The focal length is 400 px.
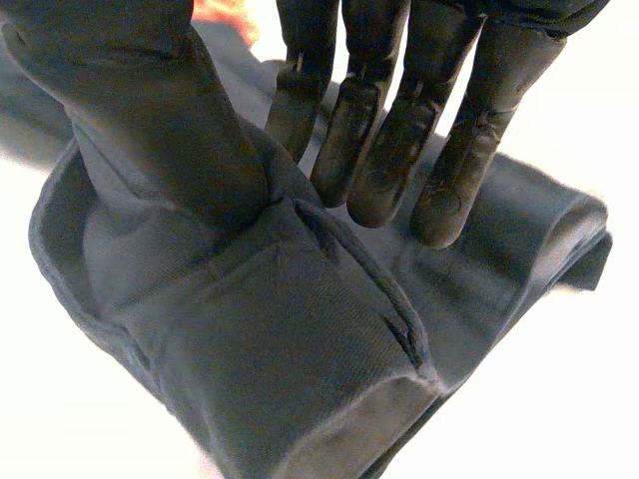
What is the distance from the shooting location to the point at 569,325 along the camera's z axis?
244 mm

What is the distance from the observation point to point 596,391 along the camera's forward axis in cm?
20.3

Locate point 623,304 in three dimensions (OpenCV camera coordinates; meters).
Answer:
(0.223, 0.050, 0.282)

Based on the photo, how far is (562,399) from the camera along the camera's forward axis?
0.192 meters

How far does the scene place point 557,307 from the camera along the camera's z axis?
25.4 cm

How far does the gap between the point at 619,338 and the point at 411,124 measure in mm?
231

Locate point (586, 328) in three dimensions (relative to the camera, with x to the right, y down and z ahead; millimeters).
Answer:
(171, 59, 247)

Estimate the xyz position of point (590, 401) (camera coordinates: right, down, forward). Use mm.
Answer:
(139, 84, 197)

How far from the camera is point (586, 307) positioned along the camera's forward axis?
0.265 metres

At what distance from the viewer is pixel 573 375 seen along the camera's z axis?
0.683 feet

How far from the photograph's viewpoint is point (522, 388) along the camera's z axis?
191 millimetres

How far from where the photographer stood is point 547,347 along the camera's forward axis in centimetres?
22.1

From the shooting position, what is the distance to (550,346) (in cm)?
22.3
